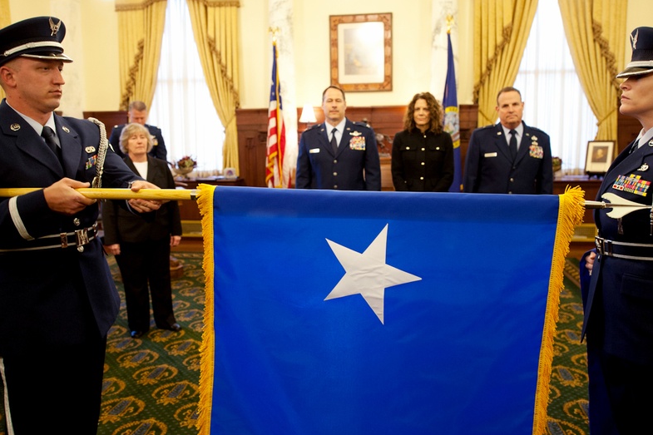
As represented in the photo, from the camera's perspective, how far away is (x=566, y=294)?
14.3ft

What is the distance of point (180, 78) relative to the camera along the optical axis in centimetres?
805

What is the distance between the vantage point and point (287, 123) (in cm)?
746

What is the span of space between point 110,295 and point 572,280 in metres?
4.54

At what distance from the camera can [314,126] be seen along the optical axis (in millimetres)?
3983

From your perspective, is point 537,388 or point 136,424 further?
point 136,424

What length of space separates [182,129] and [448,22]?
4568mm

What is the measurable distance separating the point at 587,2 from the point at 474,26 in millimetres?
1621

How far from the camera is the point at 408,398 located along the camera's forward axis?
1.39 metres

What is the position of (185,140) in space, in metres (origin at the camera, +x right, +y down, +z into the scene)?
(-2.37, -1.29, 8.13)

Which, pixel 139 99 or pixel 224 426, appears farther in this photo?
pixel 139 99

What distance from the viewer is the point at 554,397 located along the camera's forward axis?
263 centimetres

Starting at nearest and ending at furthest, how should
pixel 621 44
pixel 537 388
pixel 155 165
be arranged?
pixel 537 388 < pixel 155 165 < pixel 621 44

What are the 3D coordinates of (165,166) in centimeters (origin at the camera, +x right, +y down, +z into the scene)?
(-119, -38, 360)

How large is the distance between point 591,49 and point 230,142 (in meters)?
5.72

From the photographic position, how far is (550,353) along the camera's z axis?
133 cm

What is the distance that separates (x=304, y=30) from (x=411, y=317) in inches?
278

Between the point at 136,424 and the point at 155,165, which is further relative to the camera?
the point at 155,165

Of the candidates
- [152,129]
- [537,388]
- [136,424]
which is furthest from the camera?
[152,129]

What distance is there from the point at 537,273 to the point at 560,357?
2.17m

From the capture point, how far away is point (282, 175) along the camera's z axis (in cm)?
697

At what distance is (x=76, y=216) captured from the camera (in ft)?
5.20

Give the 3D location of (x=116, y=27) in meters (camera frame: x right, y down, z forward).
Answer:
(-3.52, -3.19, 8.07)
